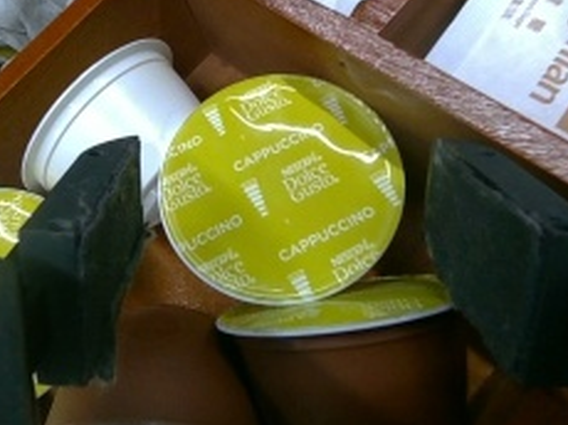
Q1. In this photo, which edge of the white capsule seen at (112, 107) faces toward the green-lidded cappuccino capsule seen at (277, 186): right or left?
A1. Right.

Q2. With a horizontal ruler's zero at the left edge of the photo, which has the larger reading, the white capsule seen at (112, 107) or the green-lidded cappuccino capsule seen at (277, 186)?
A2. The green-lidded cappuccino capsule.

